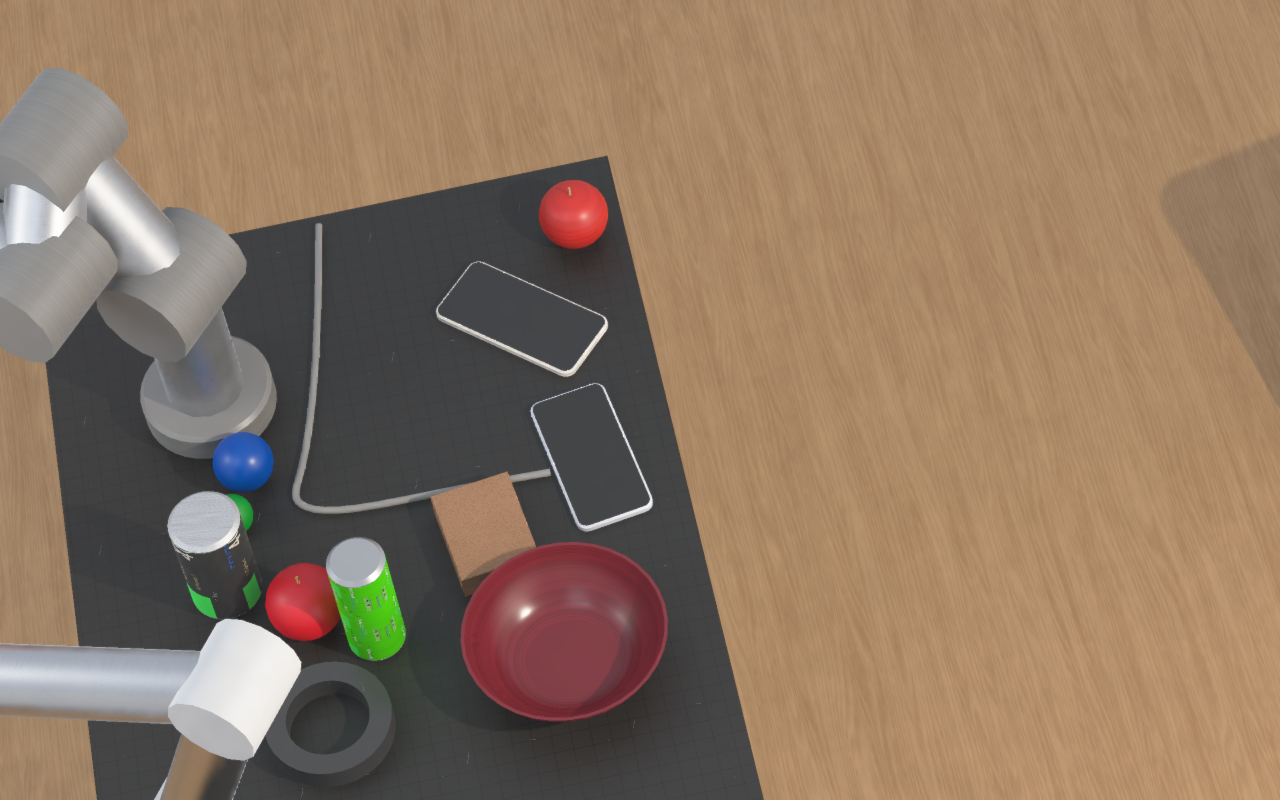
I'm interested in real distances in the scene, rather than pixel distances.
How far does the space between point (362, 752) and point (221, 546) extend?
0.22m

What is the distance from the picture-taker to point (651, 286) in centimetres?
457.5

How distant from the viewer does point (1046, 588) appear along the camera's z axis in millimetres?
4264

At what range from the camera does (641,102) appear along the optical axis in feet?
15.59

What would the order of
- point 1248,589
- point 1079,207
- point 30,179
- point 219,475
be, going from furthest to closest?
point 1079,207
point 1248,589
point 219,475
point 30,179

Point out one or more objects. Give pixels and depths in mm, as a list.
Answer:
- bowl (564, 631): 3255 mm

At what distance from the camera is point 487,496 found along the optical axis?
3317 millimetres

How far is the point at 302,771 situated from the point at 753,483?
131.2 centimetres

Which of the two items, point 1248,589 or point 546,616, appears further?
point 1248,589

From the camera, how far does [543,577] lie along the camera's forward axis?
10.699 feet

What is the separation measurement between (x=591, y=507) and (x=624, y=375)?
15.7 centimetres

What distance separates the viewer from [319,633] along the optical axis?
3.25 metres

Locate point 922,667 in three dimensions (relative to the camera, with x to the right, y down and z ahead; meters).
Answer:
(0.333, 0.315, 4.217)

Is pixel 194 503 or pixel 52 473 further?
pixel 52 473

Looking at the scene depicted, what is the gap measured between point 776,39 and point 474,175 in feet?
1.48

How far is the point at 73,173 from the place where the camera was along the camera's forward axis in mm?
3151

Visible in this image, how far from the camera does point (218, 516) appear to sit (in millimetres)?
3219

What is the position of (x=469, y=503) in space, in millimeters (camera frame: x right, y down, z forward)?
(-158, 96, 3314)
